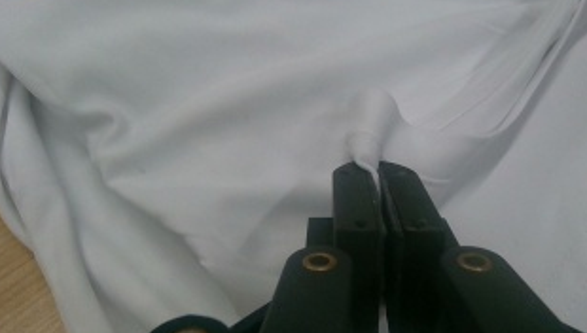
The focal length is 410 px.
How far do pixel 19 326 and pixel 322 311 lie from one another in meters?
0.089

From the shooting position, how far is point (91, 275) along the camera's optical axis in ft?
0.315

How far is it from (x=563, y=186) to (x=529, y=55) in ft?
0.185

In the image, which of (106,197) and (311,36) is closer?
(106,197)

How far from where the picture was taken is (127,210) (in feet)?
0.336

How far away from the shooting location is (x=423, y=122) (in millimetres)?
125

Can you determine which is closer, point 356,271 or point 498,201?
point 356,271

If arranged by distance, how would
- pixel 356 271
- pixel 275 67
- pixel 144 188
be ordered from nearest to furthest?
pixel 356 271
pixel 144 188
pixel 275 67

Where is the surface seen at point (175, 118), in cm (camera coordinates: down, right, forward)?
(-1.3, -3.1, 11.4)

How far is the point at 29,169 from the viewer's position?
0.107m

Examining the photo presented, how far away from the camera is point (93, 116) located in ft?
0.373

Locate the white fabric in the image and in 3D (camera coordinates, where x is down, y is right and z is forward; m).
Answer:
(373, 135), at (-0.008, 0.022, 0.110)

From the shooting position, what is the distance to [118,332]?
9.0 cm

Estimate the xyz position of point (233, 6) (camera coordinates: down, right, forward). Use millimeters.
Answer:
(-55, -20, 146)

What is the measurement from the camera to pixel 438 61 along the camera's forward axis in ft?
0.481

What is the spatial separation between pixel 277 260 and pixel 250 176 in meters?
0.023

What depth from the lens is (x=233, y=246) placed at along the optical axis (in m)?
0.096

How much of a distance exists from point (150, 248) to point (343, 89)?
0.073m
